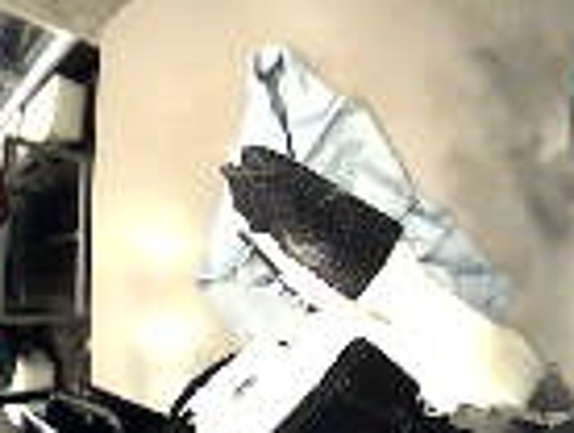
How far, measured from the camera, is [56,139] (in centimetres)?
157.3

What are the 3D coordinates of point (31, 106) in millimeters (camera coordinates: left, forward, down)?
(1860, 1740, -849)

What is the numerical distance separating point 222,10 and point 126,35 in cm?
31.2

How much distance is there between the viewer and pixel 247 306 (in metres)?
0.410

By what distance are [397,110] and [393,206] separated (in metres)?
0.132

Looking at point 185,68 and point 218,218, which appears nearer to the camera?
point 218,218

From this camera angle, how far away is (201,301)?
1.458ft

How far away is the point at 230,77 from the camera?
47.5cm

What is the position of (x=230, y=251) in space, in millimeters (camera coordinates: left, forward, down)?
(70, 410, 46)

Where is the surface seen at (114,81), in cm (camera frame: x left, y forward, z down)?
(38.8, 62.7, -32.7)

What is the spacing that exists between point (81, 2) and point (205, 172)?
55.79 inches

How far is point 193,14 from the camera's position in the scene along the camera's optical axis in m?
0.531

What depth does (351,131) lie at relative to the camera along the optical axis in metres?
0.361

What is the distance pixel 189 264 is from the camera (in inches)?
18.27

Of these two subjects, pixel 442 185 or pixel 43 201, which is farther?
pixel 43 201

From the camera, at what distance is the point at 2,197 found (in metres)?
1.016

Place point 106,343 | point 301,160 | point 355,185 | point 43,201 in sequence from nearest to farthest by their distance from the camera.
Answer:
point 355,185 → point 301,160 → point 106,343 → point 43,201

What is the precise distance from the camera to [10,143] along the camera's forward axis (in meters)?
1.093

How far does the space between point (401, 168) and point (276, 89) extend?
0.614 ft

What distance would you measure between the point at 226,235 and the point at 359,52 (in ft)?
0.970

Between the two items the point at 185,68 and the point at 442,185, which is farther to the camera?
the point at 185,68

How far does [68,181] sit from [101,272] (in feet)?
5.604

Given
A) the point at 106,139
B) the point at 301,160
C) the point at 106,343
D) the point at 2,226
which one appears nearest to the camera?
the point at 301,160
